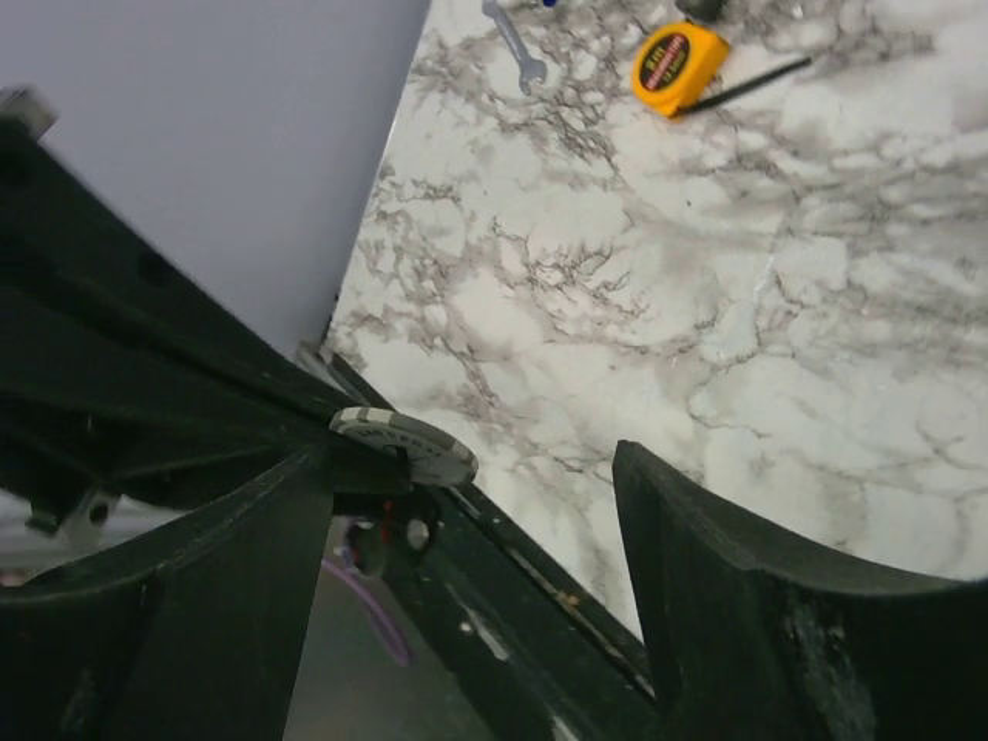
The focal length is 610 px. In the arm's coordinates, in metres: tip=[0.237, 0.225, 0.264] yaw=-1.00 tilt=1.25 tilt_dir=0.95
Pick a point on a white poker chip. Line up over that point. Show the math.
White poker chip: at (440, 462)
Going straight down, the gripper lands at: (473, 453)
Error right in the image ≈ -0.009 m
Error up in the image ≈ -0.001 m
Image right, in the arm's axes = (cos(yaw), sin(yaw)) = (cos(-1.00), sin(-1.00)) = (0.540, -0.841)
Image up, in the arm's axes = (-sin(yaw), cos(yaw)) = (0.841, 0.540)
Move = error right · image right + error up · image up = -0.009 · (0.540, -0.841) + (-0.001) · (0.841, 0.540) = (-0.006, 0.007) m
Target = tip + move = (0.237, 0.225) + (-0.006, 0.007) = (0.231, 0.232) m
Length of the move = √((-0.006)² + 0.007²) = 0.009 m
Lined up already (within 0.02 m)? 0.009 < 0.02, so yes
